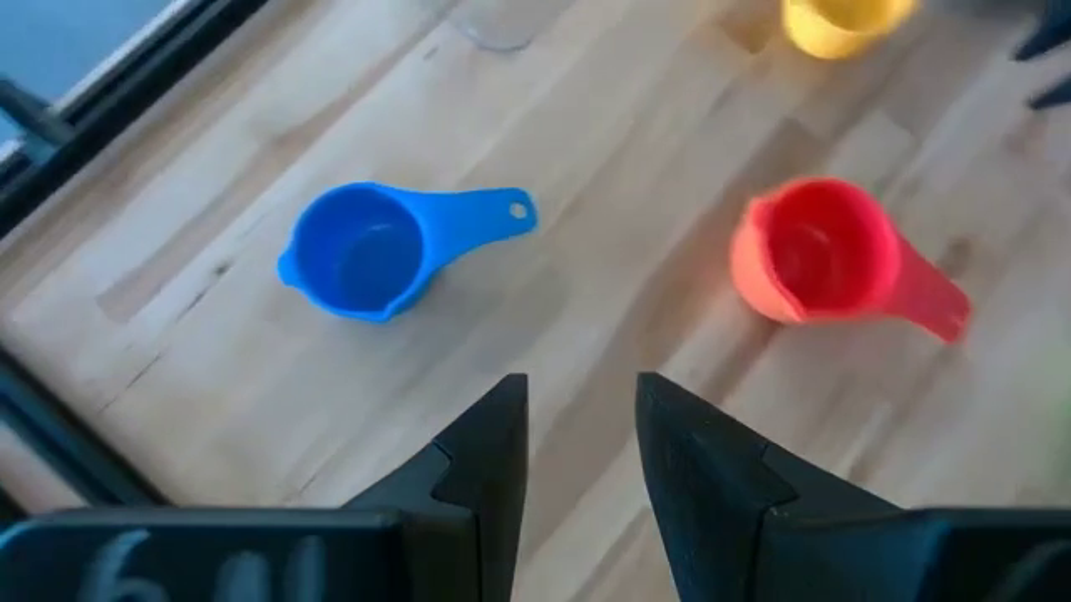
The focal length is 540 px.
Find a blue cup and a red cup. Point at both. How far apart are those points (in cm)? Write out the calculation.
Blue cup: at (380, 234), depth ~ 34.2 cm
Red cup: at (827, 266), depth ~ 35.3 cm
Offset across the image ~ 28.9 cm
Depth offset = 35.3 - 34.2 = 1.1 cm
Straight-line distance = sqrt(offset across the image**2 + depth offset**2) = sqrt(28.9**2 + 1.1**2) = 28.9 cm
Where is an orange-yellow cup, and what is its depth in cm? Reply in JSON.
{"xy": [827, 35], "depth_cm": 35.6}
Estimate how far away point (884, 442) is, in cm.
34.6
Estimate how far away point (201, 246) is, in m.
0.338
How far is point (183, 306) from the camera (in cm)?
33.2
